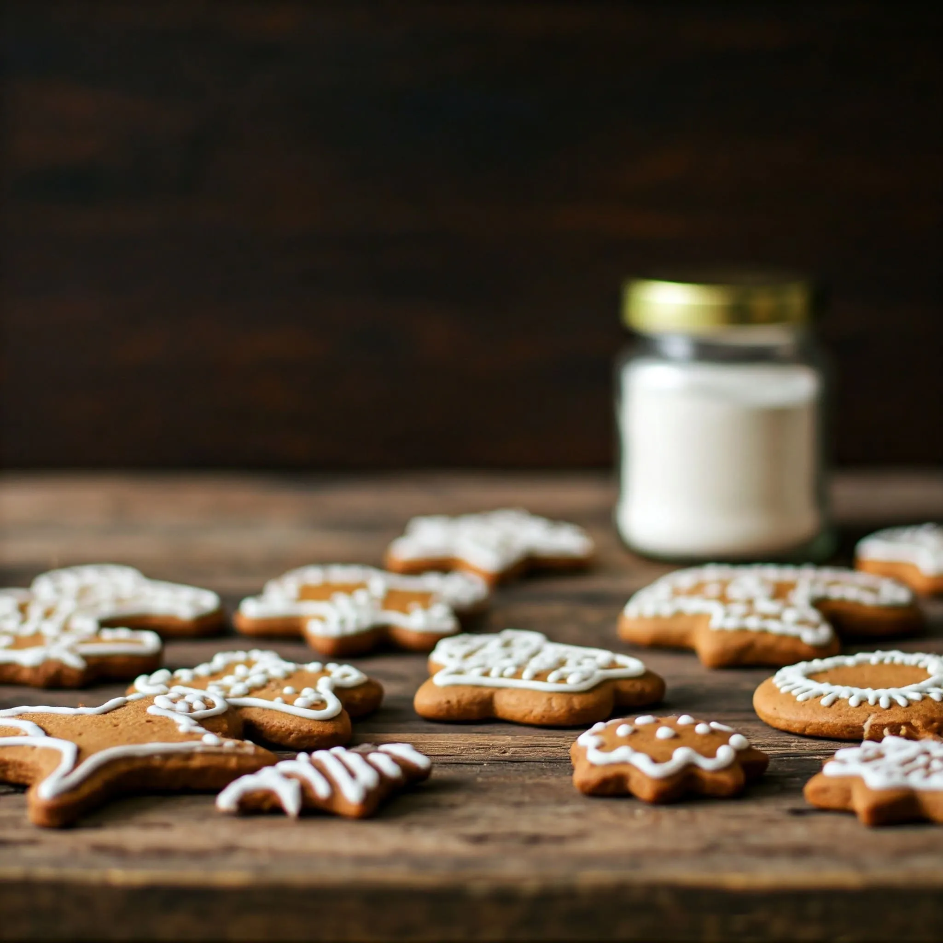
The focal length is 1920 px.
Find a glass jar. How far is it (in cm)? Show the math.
Location: (723, 421)
Endpoints: (715, 279), (729, 559)
Size in the image = √((729 - 715)² + (559 - 279)²) = 280 px
True size ≈ 9.3 cm
Depth = focal length · true size / size in the image = 1920 · 9.3 / 280 = 63.8 cm
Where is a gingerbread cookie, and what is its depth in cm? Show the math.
Location: (766, 611)
Endpoints: (621, 617), (916, 608)
Size in the image = √((916 - 621)² + (617 - 608)²) = 295 px
True size ≈ 8.7 cm
Depth = focal length · true size / size in the image = 1920 · 8.7 / 295 = 56.6 cm
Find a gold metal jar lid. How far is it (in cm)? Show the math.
Location: (715, 302)
Endpoints: (622, 307), (811, 296)
Size in the image = √((811 - 622)² + (307 - 296)²) = 189 px
True size ≈ 6.1 cm
Depth = focal length · true size / size in the image = 1920 · 6.1 / 189 = 62.0 cm
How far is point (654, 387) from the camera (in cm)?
63.6
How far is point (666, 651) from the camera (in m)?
0.562
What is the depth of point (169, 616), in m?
0.572
